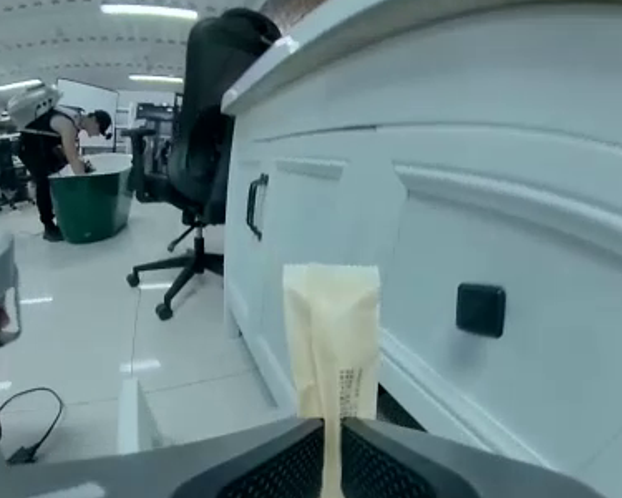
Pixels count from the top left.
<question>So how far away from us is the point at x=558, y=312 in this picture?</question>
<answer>8.6 centimetres</answer>
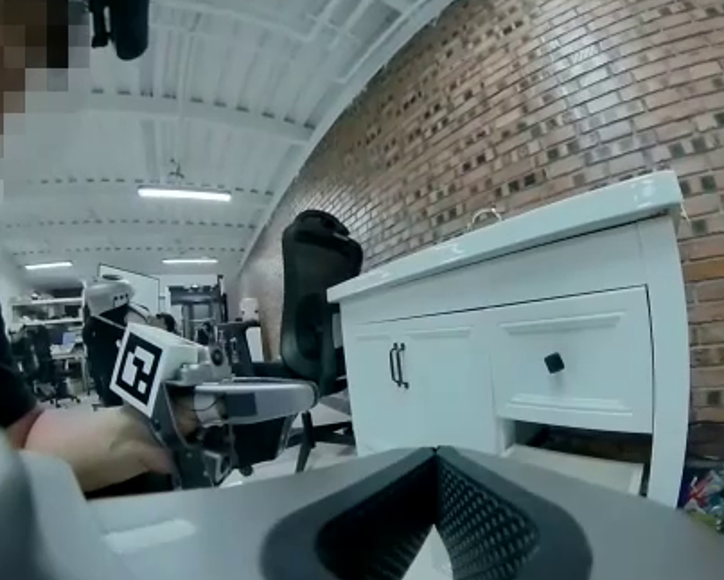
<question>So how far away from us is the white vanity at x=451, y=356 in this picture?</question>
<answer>56.1 centimetres</answer>
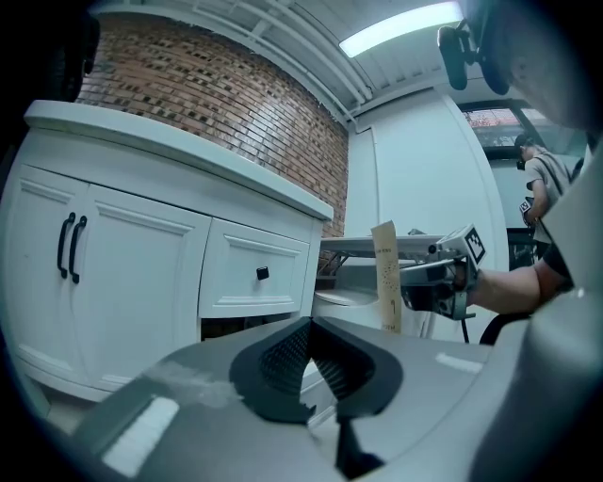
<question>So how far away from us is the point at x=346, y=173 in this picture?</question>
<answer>145.3 centimetres</answer>
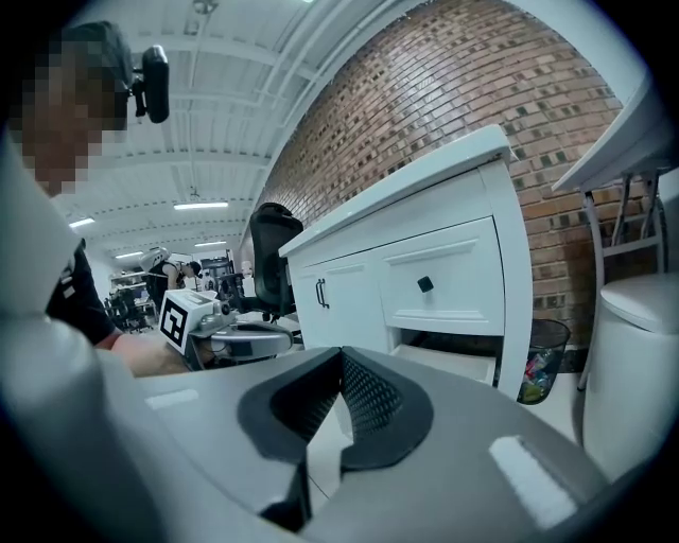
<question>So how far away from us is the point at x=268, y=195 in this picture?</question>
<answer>254.9 centimetres</answer>
